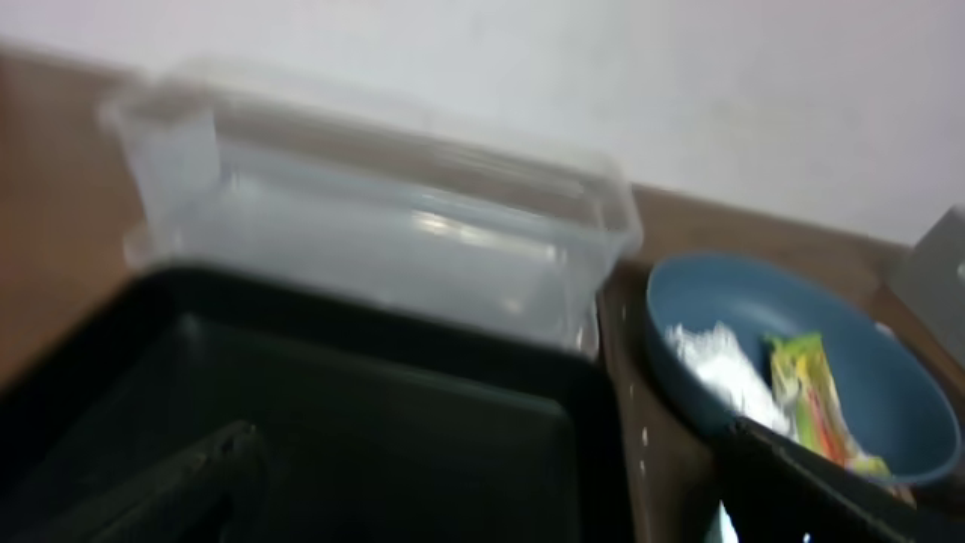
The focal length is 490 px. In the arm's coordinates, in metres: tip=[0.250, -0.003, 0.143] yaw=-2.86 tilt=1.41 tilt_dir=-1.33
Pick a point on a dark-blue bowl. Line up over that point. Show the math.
Dark-blue bowl: at (709, 287)
Going straight down, the gripper lands: below the image
Offset right in the image ≈ 0.222 m
Offset up in the image ≈ 0.272 m
Image right, in the arm's axes = (cos(yaw), sin(yaw)) = (cos(-2.86), sin(-2.86)) = (-0.961, -0.278)
Image up, in the arm's axes = (-sin(yaw), cos(yaw)) = (0.278, -0.961)
Move = offset right · image right + offset up · image up = 0.222 · (-0.961, -0.278) + 0.272 · (0.278, -0.961) = (-0.138, -0.323) m
Goal = tip + move = (0.250, -0.003) + (-0.138, -0.323) = (0.112, -0.326) m
Length of the move = √((-0.138)² + (-0.323)²) = 0.351 m
Lined up before the move (within 0.02 m)? 0.351 ≥ 0.02, so no
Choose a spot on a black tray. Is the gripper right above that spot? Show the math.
Black tray: at (441, 429)
Going straight down, the gripper lands: below the image
Offset right in the image ≈ 0.011 m
Offset up in the image ≈ 0.113 m
Image right, in the arm's axes = (cos(yaw), sin(yaw)) = (cos(-2.86), sin(-2.86)) = (-0.961, -0.278)
Image up, in the arm's axes = (-sin(yaw), cos(yaw)) = (0.278, -0.961)
Move = offset right · image right + offset up · image up = 0.011 · (-0.961, -0.278) + 0.113 · (0.278, -0.961) = (0.021, -0.112) m
Goal = tip + move = (0.250, -0.003) + (0.021, -0.112) = (0.271, -0.115) m
Length of the move = √(0.021² + (-0.112)²) = 0.114 m
Lined up (within 0.02 m)? 0.114 ≥ 0.02, so no
